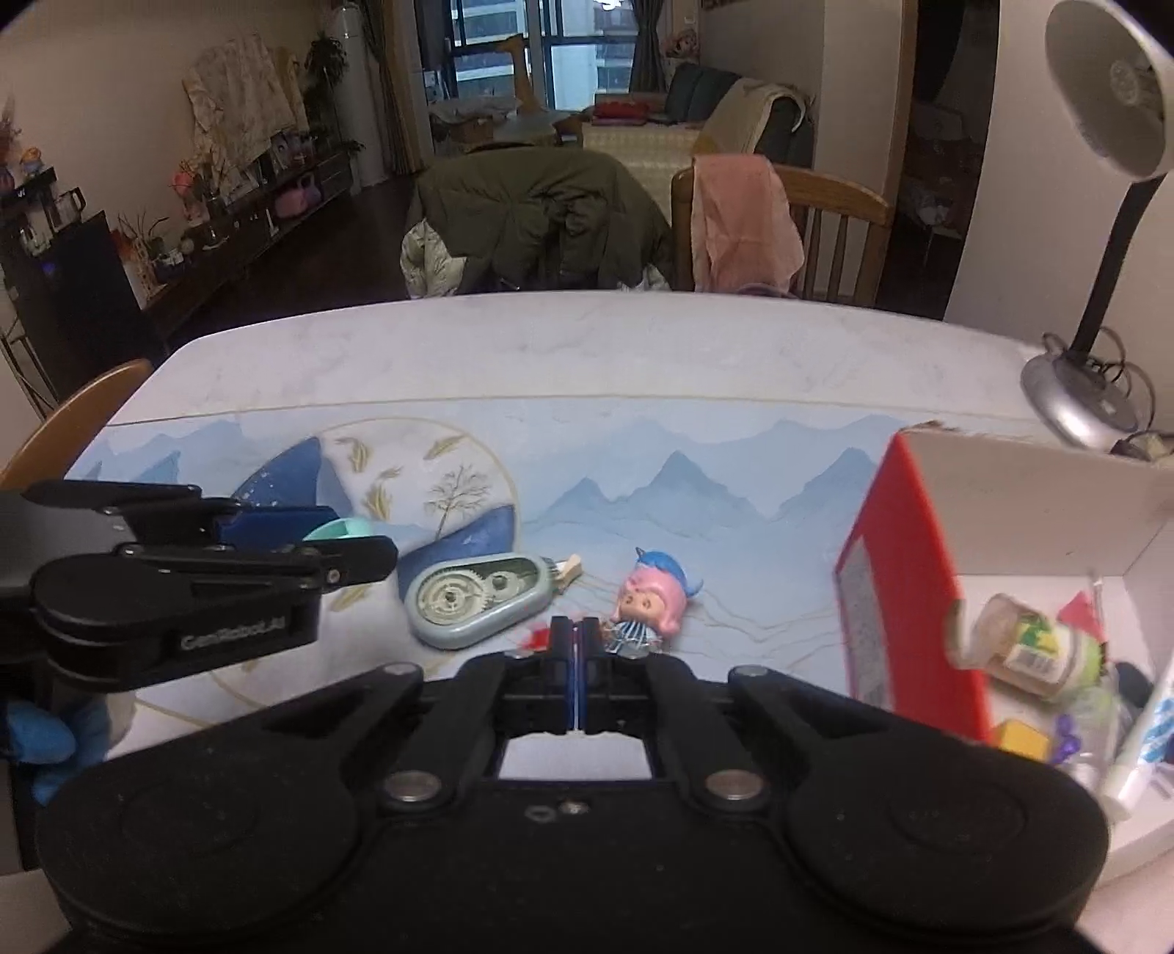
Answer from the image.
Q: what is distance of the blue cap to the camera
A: roughly 27.1 cm
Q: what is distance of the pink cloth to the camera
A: roughly 91.5 cm
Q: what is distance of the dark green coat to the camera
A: roughly 106.4 cm
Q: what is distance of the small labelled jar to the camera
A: roughly 20.3 cm
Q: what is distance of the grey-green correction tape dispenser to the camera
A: roughly 28.5 cm
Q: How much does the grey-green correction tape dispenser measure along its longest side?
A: roughly 8.4 cm
